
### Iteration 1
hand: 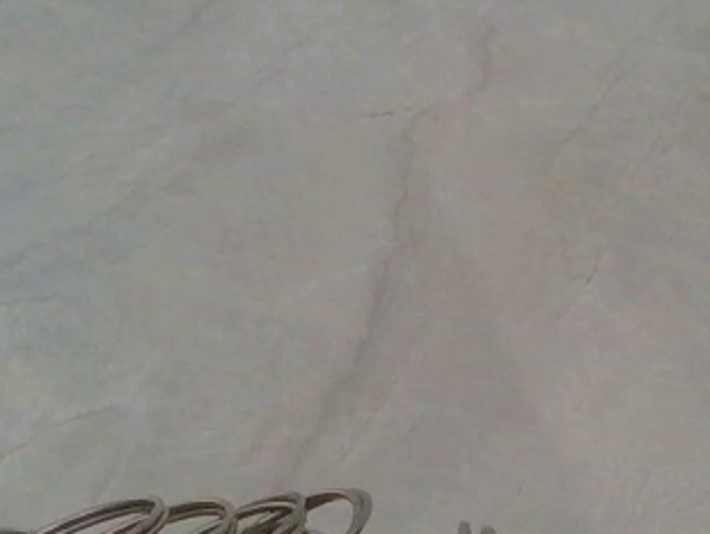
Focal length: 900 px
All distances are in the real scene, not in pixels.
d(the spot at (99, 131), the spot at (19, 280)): 7.6 centimeters
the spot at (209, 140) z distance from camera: 38.6 centimeters

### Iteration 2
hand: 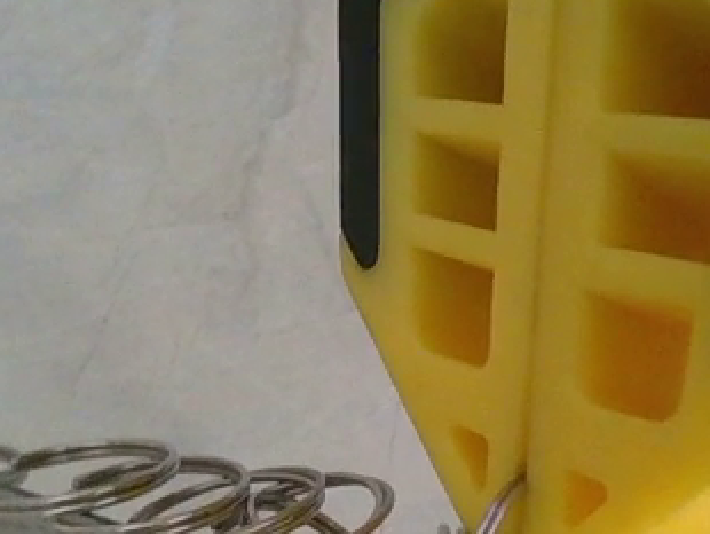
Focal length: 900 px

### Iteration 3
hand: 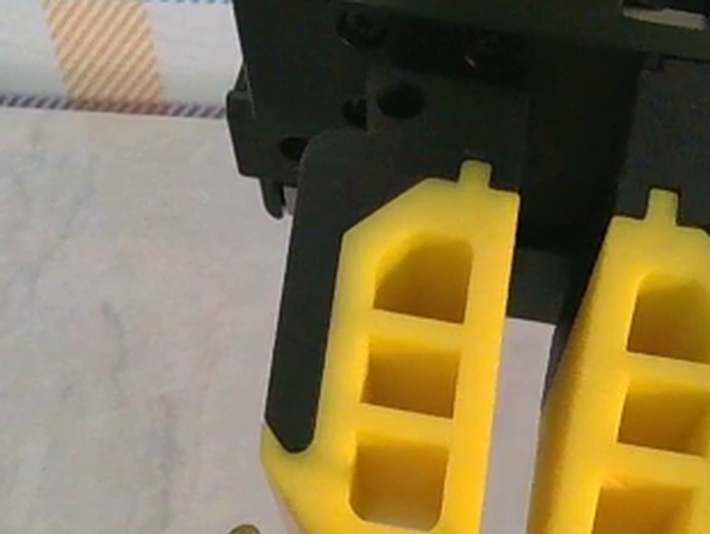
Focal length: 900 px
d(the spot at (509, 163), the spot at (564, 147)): 2.1 centimeters

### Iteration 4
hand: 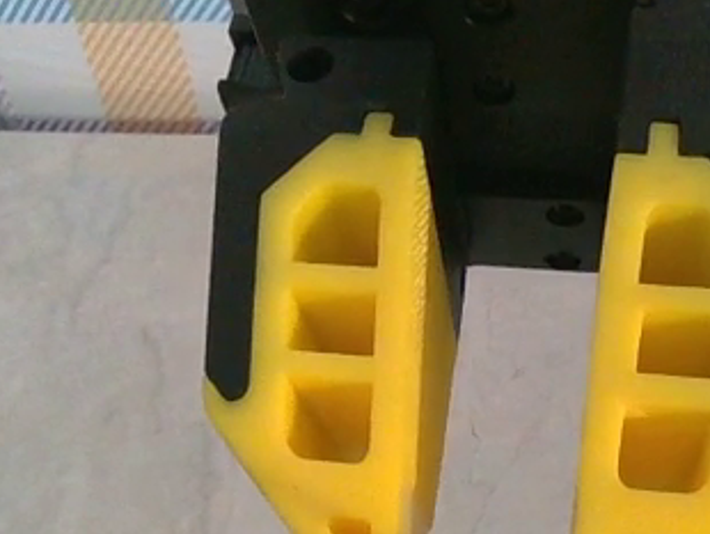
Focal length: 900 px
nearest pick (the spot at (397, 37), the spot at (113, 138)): The spot at (397, 37)
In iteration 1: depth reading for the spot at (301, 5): 42.9 centimeters
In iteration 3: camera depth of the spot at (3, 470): 45.6 centimeters
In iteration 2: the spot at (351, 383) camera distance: 34.2 centimeters
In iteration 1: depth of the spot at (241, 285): 34.3 centimeters
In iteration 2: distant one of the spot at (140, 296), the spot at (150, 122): The spot at (150, 122)
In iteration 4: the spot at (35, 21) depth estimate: 80.2 centimeters
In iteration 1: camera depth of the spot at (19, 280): 35.5 centimeters
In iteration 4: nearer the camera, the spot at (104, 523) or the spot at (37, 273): The spot at (104, 523)
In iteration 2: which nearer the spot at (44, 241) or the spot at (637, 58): The spot at (637, 58)
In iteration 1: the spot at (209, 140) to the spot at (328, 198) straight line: 6.0 centimeters
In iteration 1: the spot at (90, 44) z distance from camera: 42.7 centimeters
